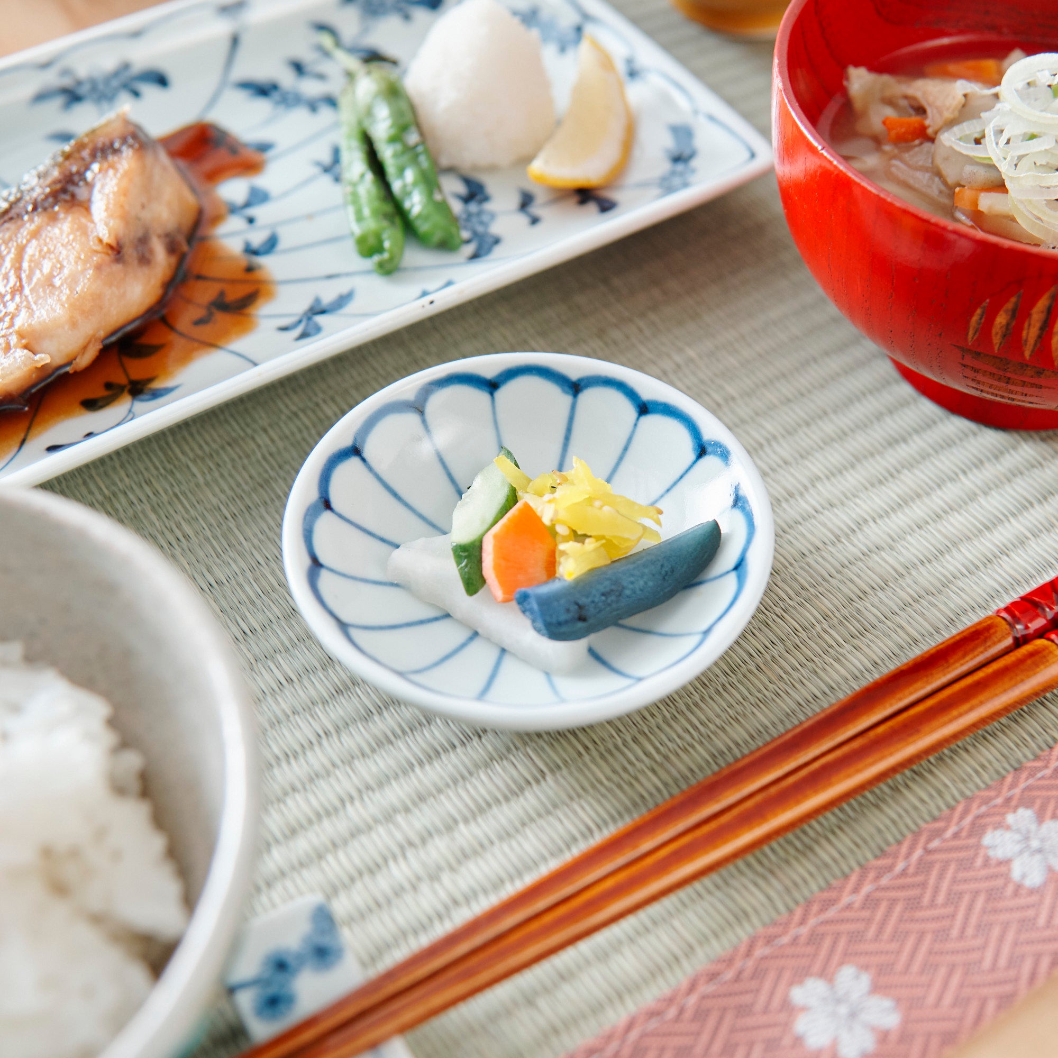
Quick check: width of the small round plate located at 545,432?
10.0 centimeters
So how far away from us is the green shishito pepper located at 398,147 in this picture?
39.2 centimeters
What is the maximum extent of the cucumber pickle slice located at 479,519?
2.9 centimeters
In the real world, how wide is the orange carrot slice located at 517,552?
1.5 centimeters
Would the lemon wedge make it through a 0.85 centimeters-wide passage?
No
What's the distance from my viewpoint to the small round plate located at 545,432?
32.2 centimeters
